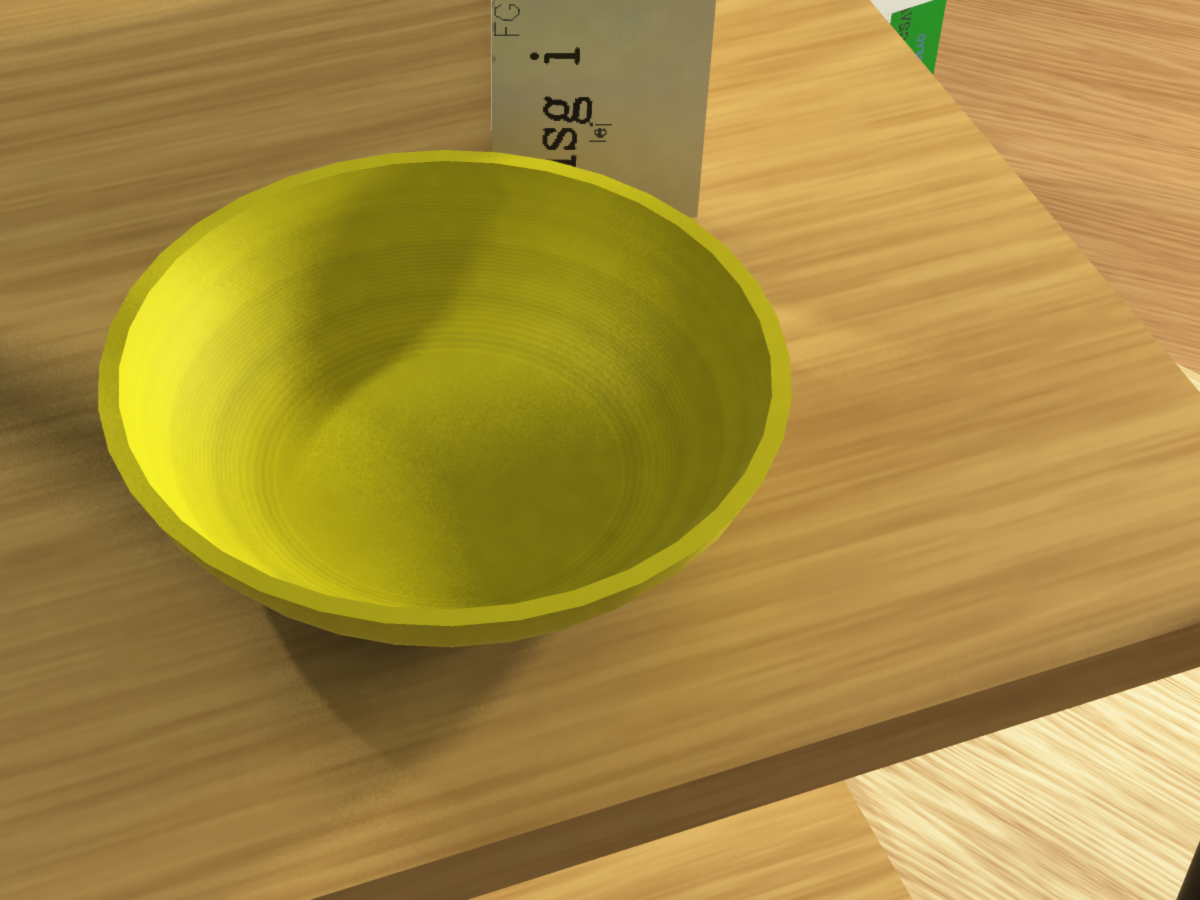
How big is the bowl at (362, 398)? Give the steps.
Physical size ≈ 10.3 cm
Edges: (98, 398), (791, 398)
Size in pixels = 791 − 98 = 693 px
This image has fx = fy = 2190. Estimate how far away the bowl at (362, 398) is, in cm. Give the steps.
Distance = focal length × physical size / size in pixels = 2190 × 10.3 / 693 = 32.5 cm
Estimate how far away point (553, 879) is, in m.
0.554
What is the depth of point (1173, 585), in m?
0.343
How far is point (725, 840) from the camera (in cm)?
56.4
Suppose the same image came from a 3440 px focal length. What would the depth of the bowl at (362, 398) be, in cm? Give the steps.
Distance = focal length × physical size / size in pixels = 3440 × 10.3 / 693 = 51.1 cm
